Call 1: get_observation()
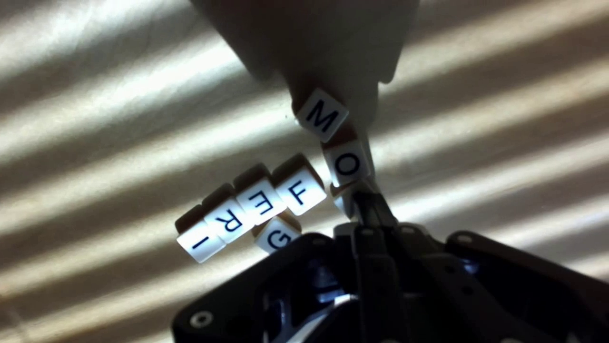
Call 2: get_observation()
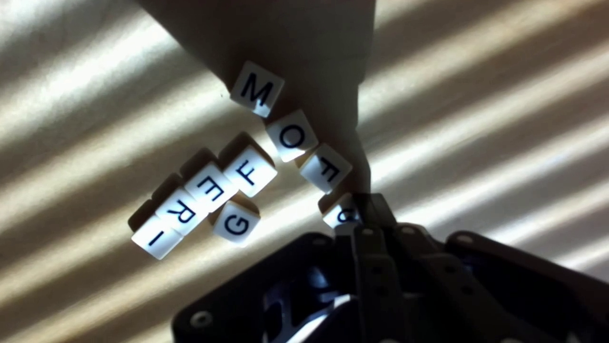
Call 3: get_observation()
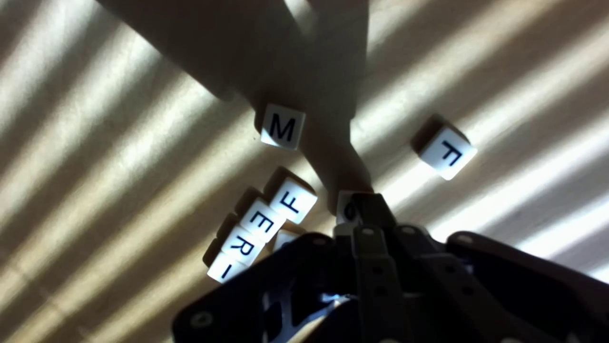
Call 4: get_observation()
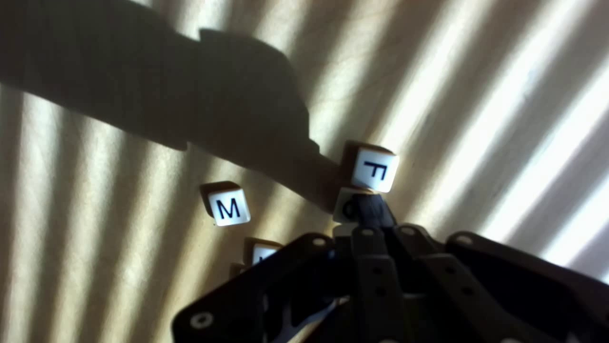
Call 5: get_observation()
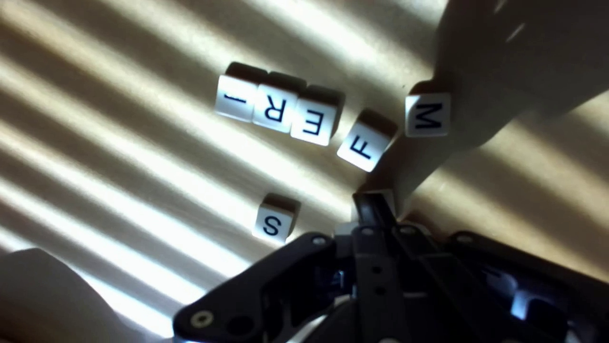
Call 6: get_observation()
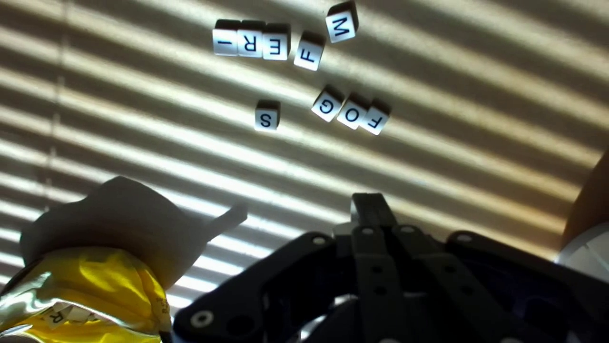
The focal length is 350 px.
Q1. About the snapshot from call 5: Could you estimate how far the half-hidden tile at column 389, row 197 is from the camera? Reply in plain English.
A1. Somewhere near 17.0 cm.

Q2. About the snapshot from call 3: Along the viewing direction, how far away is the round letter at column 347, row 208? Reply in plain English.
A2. Close to 17.5 cm.

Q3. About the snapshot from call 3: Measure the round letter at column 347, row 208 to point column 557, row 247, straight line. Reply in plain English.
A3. Somewhere around 10.5 cm.

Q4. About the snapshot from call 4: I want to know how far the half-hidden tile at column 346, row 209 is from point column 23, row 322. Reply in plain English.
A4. It comes to 23.2 cm.

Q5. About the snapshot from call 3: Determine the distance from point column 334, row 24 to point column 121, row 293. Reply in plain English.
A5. I get 19.5 cm.

